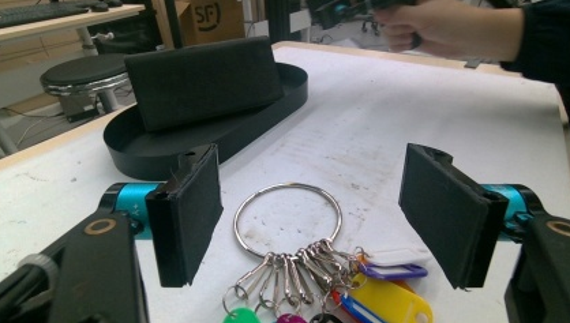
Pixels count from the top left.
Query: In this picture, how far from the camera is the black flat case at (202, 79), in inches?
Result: 14.9 inches
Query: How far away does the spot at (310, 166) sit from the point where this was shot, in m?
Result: 0.298 meters
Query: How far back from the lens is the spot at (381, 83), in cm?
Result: 46.9 centimeters
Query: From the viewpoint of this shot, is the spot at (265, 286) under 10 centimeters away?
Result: No
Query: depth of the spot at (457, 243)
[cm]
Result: 7.8 centimeters
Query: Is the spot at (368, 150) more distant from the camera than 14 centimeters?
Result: Yes
